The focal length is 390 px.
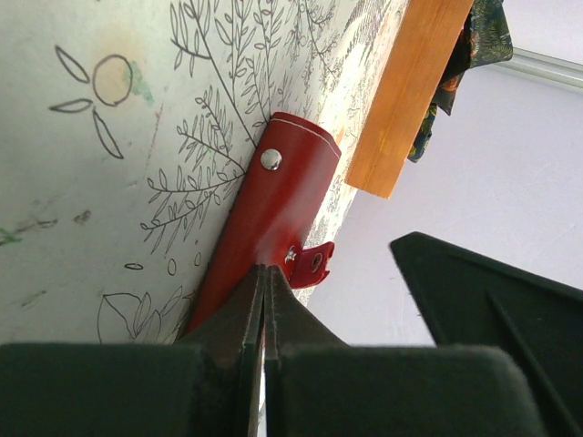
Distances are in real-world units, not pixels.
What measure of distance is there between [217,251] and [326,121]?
0.115 m

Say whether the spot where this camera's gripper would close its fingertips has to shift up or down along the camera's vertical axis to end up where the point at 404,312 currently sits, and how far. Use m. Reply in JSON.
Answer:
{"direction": "down", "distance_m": 0.127}

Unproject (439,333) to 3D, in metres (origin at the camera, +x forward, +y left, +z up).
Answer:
(0.138, -0.051, -0.040)

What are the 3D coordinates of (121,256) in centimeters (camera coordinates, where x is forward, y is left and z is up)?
(7.9, 3.5, -0.8)

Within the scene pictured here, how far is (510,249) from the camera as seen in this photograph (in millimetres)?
631

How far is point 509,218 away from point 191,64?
0.678 metres

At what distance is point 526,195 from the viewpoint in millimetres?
652

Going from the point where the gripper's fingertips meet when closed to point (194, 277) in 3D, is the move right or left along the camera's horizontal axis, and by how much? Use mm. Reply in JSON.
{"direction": "left", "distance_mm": 20}

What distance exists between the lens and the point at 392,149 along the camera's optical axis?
379mm

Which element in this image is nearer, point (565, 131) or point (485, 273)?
point (485, 273)

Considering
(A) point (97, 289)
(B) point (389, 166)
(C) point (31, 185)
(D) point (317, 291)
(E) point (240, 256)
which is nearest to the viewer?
(C) point (31, 185)

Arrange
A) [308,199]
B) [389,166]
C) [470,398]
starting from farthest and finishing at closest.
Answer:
[389,166]
[308,199]
[470,398]

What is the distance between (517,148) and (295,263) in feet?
2.096

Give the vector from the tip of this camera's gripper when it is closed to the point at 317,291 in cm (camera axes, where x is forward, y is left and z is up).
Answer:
(48.8, -5.2, -9.8)

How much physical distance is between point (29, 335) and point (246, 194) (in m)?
0.075

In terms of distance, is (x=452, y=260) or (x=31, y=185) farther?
(x=452, y=260)

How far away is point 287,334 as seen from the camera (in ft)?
0.265

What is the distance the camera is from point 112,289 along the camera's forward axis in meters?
0.081

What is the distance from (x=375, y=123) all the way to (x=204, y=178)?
0.303m

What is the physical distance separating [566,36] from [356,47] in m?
0.618

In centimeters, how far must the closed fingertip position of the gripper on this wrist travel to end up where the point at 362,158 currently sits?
26.4

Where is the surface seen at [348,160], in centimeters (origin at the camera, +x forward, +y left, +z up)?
(37.5, -5.3, 5.5)

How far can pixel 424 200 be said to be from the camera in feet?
2.179

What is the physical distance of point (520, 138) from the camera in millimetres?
679

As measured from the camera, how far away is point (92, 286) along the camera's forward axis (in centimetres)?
7.4

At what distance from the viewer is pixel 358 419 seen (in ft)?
0.099

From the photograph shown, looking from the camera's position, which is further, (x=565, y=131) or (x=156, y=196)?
(x=565, y=131)
